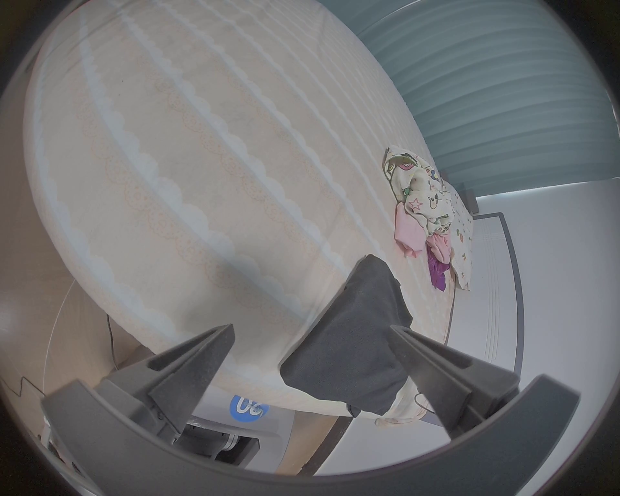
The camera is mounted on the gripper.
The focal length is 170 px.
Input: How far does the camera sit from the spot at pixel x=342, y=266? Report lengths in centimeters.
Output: Approx. 21.0 centimeters
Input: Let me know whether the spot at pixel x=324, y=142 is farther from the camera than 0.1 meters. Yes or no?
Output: Yes
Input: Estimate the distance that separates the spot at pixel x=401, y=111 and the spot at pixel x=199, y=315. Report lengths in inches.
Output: Approx. 39.2 inches
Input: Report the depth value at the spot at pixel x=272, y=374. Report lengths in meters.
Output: Approx. 0.138 meters
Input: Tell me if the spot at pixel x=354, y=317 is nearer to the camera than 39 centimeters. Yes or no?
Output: Yes
